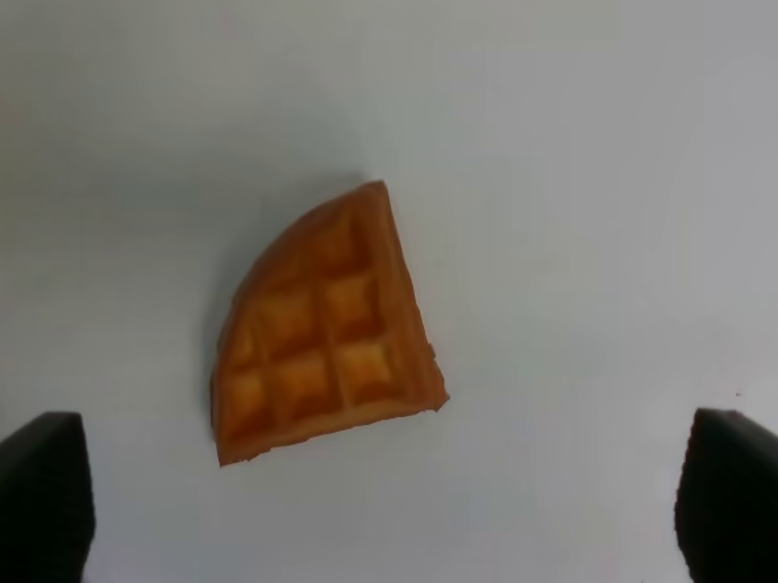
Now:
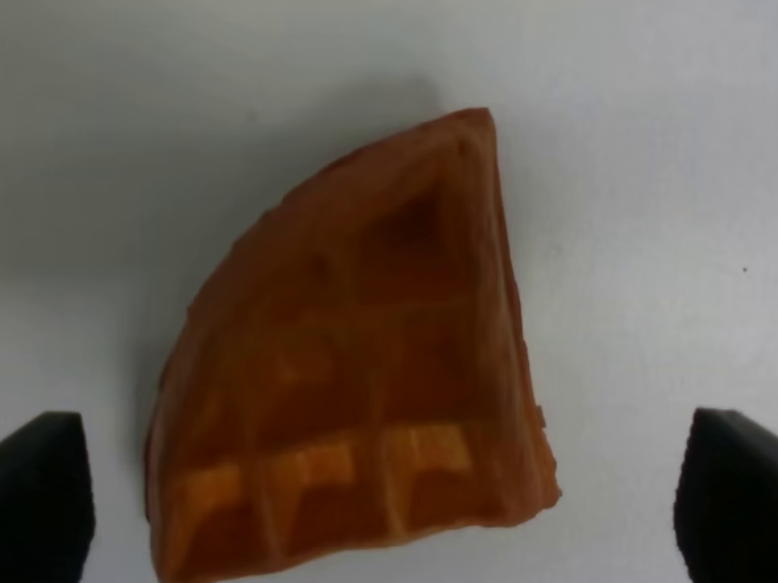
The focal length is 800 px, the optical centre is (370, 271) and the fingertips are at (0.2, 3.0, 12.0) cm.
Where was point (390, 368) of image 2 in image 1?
[338, 314]
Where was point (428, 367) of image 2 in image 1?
[358, 312]
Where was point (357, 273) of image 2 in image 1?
[315, 262]
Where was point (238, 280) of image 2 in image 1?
[255, 272]
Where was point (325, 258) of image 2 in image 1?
[297, 255]
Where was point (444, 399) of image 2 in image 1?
[368, 331]
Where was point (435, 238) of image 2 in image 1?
[354, 244]
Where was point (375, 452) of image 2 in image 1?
[332, 360]
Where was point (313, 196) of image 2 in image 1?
[292, 228]
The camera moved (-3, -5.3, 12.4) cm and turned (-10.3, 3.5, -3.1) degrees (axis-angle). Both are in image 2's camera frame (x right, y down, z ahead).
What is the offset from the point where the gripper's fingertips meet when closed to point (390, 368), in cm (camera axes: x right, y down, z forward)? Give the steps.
In image 1: (338, 314)
Lens distortion: small
With the camera's turn undone = (338, 314) rotated by (10.3, -3.5, 3.1) degrees = (290, 166)
Disparity in y = 166 - 368 = -202 px
Pixels from centre = 166 - 271 = -105 px
Depth = (focal length · move down - pixels from centre · move ahead) / disparity = (800 · (-5.3) - (-105) · 12.4) / (-202) = (-4240 - (-1302)) / (-202) = -2938 / (-202) = 14.5 cm
Right of the camera = (x - centre x) · depth / focal length = (390 - 370) · 14.5 / 800 = 0.4 cm
Down from the camera = (y - centre y) · depth / focal length = (368 - 271) · 14.5 / 800 = 1.8 cm
From the fingertips = (right, down, depth) - fingertips = (0.4, 1.8, 14.5) - (0.2, 3.0, 12.0) = (0.2, -1.2, 2.5) cm
Would the fingertips close on that exact spot? no
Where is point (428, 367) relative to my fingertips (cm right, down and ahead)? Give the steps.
In image 1: (358, 312)
Lens distortion: small
With the camera's turn undone = (358, 312) rotated by (10.3, -3.5, 3.1) degrees = (310, 165)
Disparity in y = 165 - 367 = -202 px
Pixels from centre = 165 - 271 = -106 px
Depth = (focal length · move down - pixels from centre · move ahead) / disparity = (800 · (-5.3) - (-106) · 12.4) / (-202) = (-4240 - (-1314.4)) / (-202) = -2925.6 / (-202) = 14.5 cm
Right of the camera = (x - centre x) · depth / focal length = (428 - 370) · 14.5 / 800 = 1.1 cm
Down from the camera = (y - centre y) · depth / focal length = (367 - 271) · 14.5 / 800 = 1.7 cm
From the fingertips = (right, down, depth) - fingertips = (1.1, 1.7, 14.5) - (0.2, 3.0, 12.0) = (0.9, -1.3, 2.5) cm
Would the fingertips close on that exact spot? no
